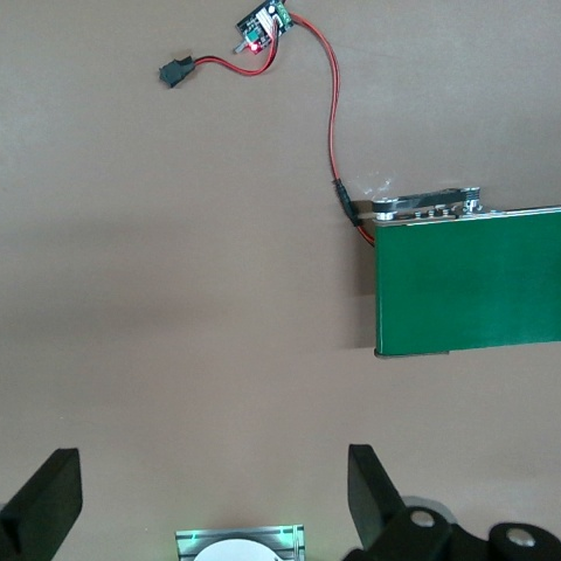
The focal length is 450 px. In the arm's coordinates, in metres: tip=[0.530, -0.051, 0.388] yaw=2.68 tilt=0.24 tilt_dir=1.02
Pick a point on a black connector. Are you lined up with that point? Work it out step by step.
Black connector: pixel (173, 73)
Going straight down, the gripper lands at: (243, 230)
Gap right in the image ≈ -0.069 m
Gap up in the image ≈ 0.173 m
Image right, in the arm's axes = (cos(yaw), sin(yaw)) = (cos(2.68), sin(2.68)) = (-0.895, 0.445)
Image up, in the arm's axes = (-sin(yaw), cos(yaw)) = (-0.445, -0.895)
Move = gap right * image right + gap up * image up = -0.069 * (-0.895, 0.445) + 0.173 * (-0.445, -0.895) = (-0.015, -0.186) m
Goal = tip + move = (0.530, -0.051) + (-0.015, -0.186) = (0.515, -0.237) m
Length of the move = sqrt((-0.015)^2 + (-0.186)^2) = 0.187 m
Lined up (within 0.02 m)? 0.187 >= 0.02, so no
